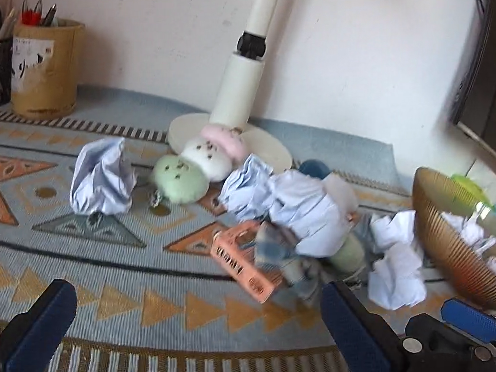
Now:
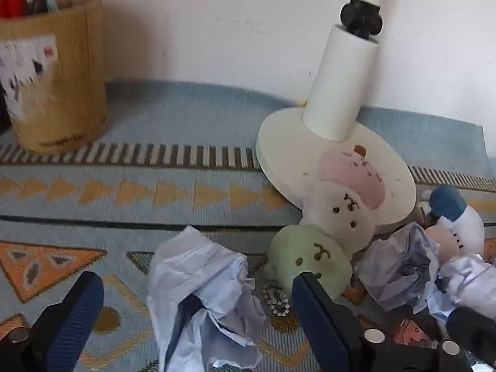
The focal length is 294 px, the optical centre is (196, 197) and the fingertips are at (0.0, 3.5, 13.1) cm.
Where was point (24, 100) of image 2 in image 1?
[25, 78]
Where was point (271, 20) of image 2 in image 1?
[196, 51]
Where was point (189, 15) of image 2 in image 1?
[140, 44]
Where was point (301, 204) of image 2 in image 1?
[182, 150]
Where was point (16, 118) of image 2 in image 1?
[17, 90]
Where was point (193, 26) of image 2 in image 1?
[142, 52]
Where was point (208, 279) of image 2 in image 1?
[103, 147]
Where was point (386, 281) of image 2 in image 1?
[231, 191]
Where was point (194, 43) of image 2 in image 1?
[141, 64]
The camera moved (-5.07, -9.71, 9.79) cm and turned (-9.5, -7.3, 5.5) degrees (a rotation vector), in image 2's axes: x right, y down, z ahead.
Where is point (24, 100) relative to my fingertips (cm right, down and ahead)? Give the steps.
In image 1: (25, 78)
Lens distortion: too large to triangulate
Estimated depth ≈ 18.8 cm
Right of the camera ≈ -13.1 cm
Down from the camera ≈ -7.4 cm
Offset = (right, down, depth) - fingertips = (-13.1, -7.4, 18.8) - (0.0, 3.5, 13.1) = (-13.1, -10.9, 5.7) cm
Is that point where the fingertips would close? no
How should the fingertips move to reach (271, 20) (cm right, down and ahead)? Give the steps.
In image 1: (196, 51)
Lens distortion: too large to triangulate
Estimated depth ≈ 24.2 cm
Right of the camera ≈ 7.3 cm
Down from the camera ≈ -17.2 cm
Offset = (right, down, depth) - fingertips = (7.3, -17.2, 24.2) - (0.0, 3.5, 13.1) = (7.3, -20.7, 11.1) cm
Is that point where the fingertips would close? no
